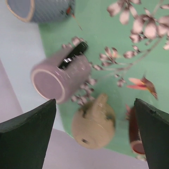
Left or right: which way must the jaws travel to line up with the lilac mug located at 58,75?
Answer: left
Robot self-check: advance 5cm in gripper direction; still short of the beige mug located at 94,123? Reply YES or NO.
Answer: NO.
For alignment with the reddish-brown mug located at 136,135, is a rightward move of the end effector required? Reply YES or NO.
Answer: YES.
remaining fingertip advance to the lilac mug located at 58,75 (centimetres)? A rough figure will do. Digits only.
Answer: 7
